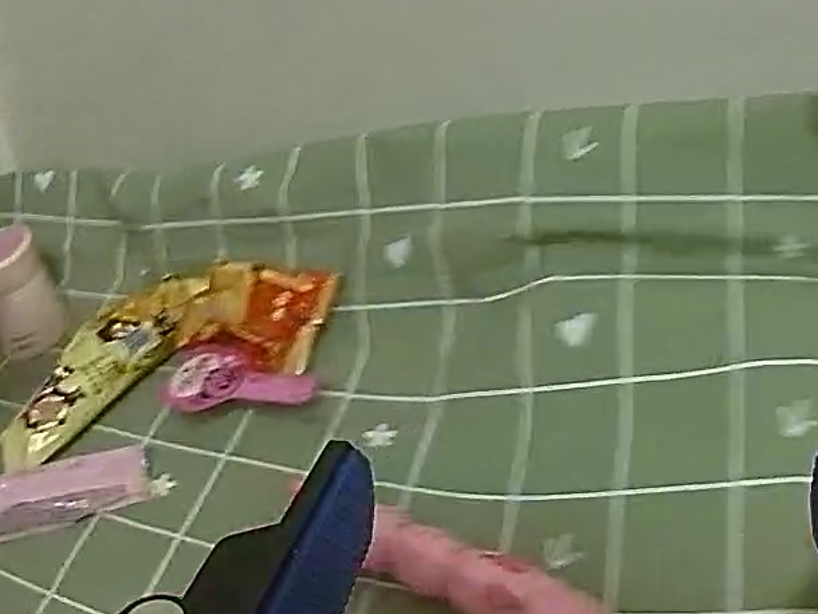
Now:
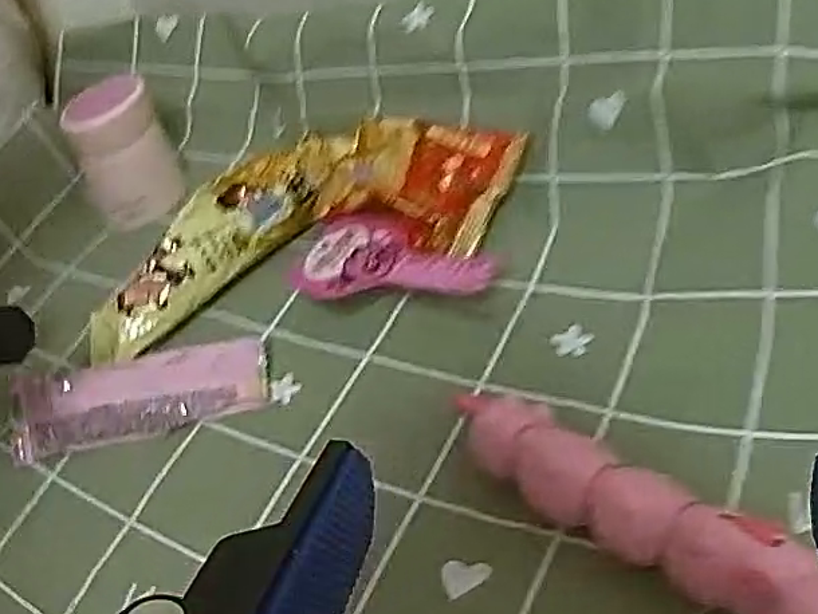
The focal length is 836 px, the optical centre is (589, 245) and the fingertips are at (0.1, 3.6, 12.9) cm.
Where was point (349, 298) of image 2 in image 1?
[207, 411]
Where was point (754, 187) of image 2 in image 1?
[512, 306]
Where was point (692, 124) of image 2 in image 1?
[464, 258]
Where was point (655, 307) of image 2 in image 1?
[442, 406]
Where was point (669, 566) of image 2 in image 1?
[451, 596]
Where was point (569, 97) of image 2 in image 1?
[370, 241]
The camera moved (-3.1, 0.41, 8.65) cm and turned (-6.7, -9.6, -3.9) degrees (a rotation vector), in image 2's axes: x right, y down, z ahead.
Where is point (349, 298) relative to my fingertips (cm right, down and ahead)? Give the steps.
Same point in image 1: (207, 411)
Lens distortion: too large to triangulate
Depth by eye ≈ 33.1 cm
Right of the camera ≈ -9.8 cm
Down from the camera ≈ 2.2 cm
From the fingertips = (right, down, depth) − fingertips = (-9.8, 2.2, 33.1) − (0.1, 3.6, 12.9) = (-9.9, -1.4, 20.2) cm
Between the fingers? no
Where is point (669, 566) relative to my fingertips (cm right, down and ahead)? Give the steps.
Same point in image 1: (451, 596)
Lens distortion: too large to triangulate
Depth by eye ≈ 21.3 cm
Right of the camera ≈ 2.2 cm
Down from the camera ≈ 8.7 cm
From the fingertips = (right, down, depth) − fingertips = (2.2, 8.7, 21.3) − (0.1, 3.6, 12.9) = (2.1, 5.1, 8.4) cm
Between the fingers? no
